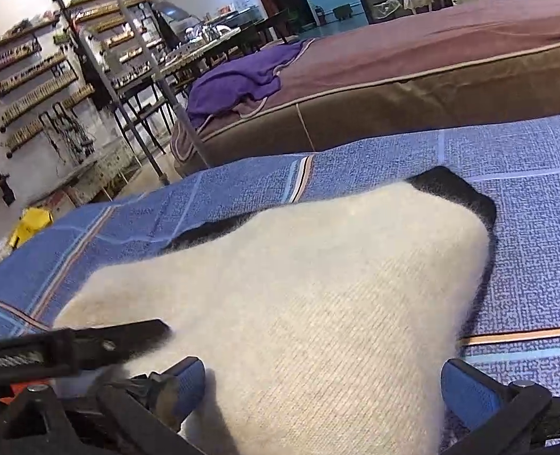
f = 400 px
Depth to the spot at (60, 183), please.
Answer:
2.670 metres
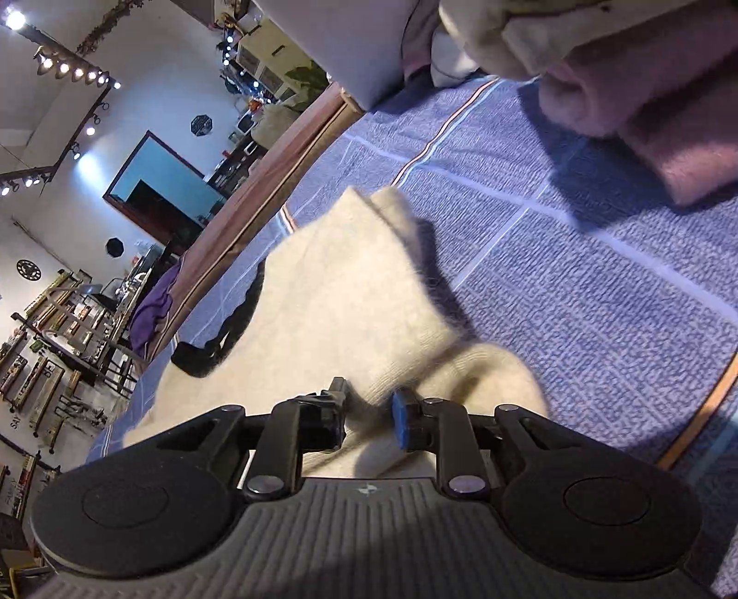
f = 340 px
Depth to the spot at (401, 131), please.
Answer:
0.393 metres
